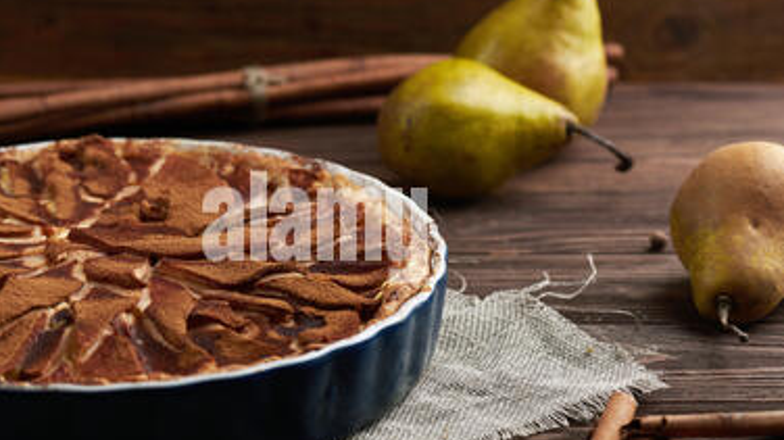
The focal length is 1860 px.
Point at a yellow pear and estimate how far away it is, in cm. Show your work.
Position in the image: (472, 128)
Edges: (378, 126), (630, 159)
Apparent size = sqrt((630 - 378)**2 + (159 - 126)**2) = 254 px
Actual size ~ 13.2 cm
Distance = focal length * actual size / apparent size = 1860 * 13.2 / 254 = 96.7 cm
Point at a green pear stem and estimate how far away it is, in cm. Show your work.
Position in the image: (603, 142)
Edges: (568, 121), (632, 165)
Apparent size = sqrt((632 - 568)**2 + (165 - 121)**2) = 78 px
Actual size ~ 4.1 cm
Distance = focal length * actual size / apparent size = 1860 * 4.1 / 78 = 97.8 cm
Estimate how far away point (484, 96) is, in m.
0.958
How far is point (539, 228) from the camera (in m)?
0.949
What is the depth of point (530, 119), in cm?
97.1
